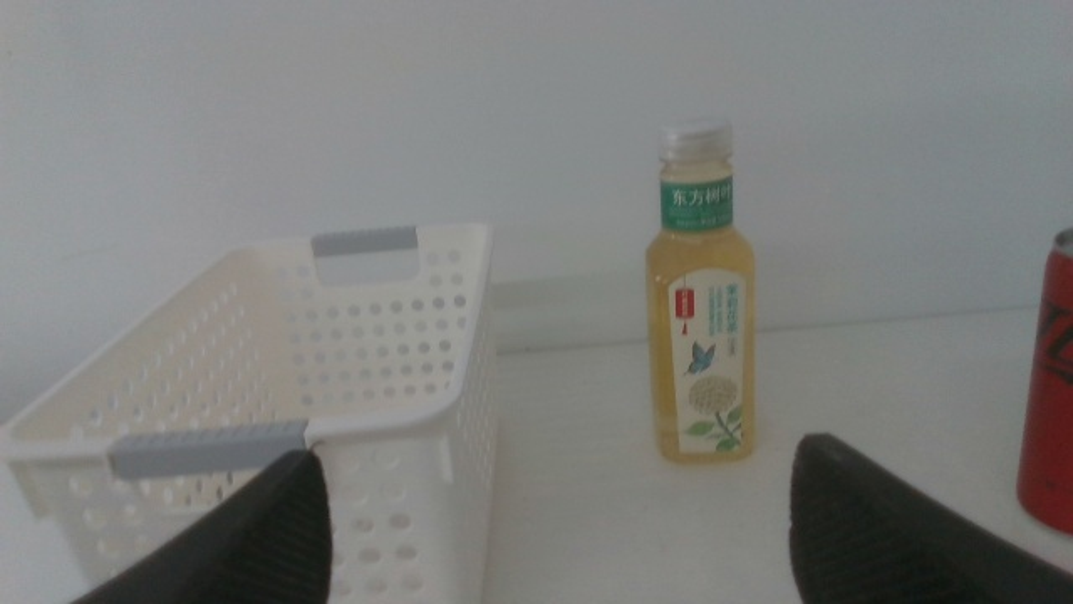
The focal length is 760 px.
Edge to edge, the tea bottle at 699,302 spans 6 cm.
